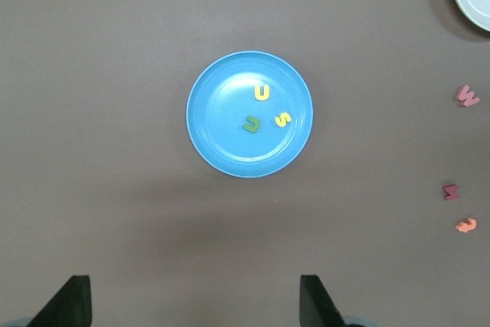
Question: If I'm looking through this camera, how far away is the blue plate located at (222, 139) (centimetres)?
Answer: 57.4 cm or so.

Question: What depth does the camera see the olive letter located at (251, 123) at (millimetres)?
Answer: Its depth is about 572 mm.

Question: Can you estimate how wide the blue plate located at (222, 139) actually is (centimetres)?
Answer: 19.9 cm or so.

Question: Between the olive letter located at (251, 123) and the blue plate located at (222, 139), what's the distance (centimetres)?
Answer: I'd say 5.4 cm.

